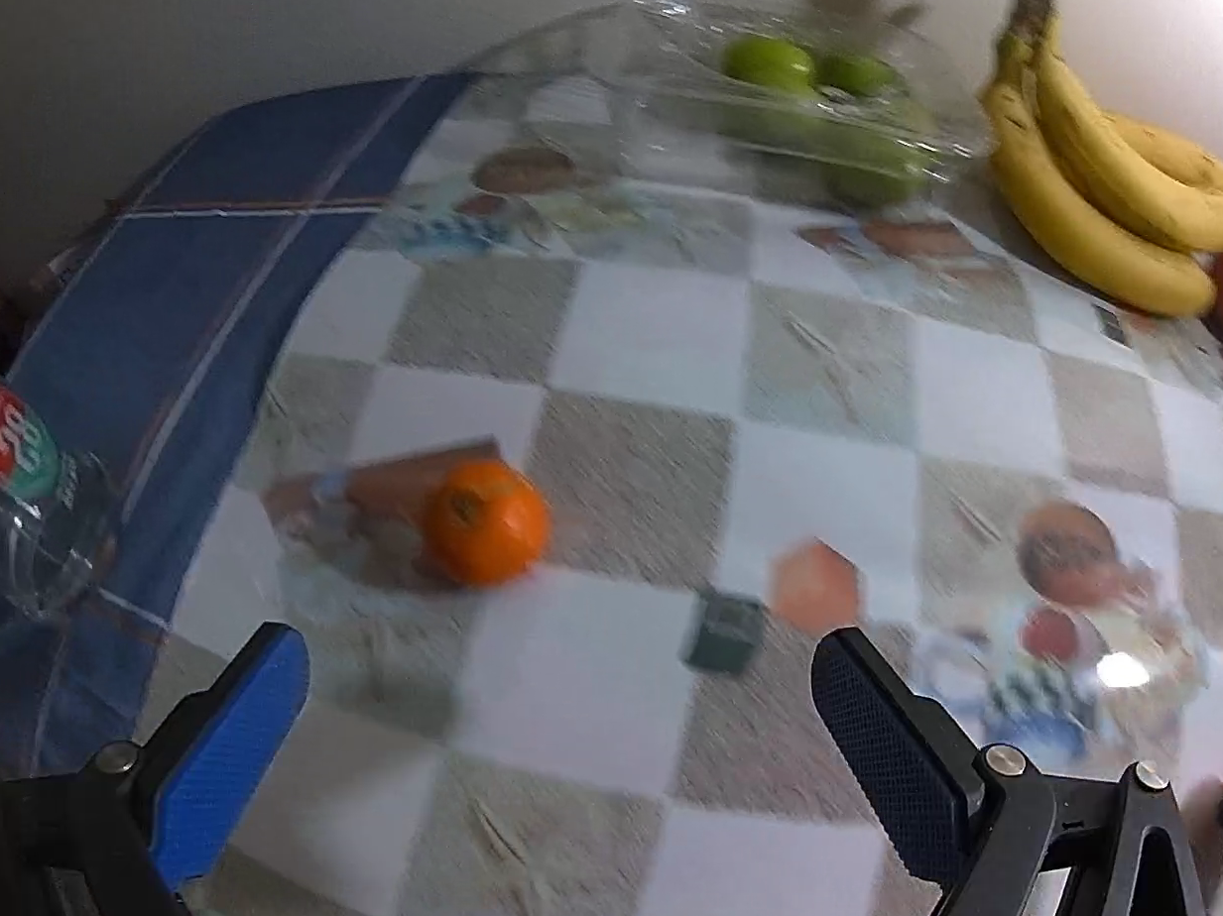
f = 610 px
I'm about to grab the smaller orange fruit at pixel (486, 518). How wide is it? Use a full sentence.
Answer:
In reality, the smaller orange fruit at pixel (486, 518) is 3.5 cm wide.
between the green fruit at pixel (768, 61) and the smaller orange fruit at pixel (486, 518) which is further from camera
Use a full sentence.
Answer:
Measured from the camera, the farther of the green fruit at pixel (768, 61) and the smaller orange fruit at pixel (486, 518) is the green fruit.
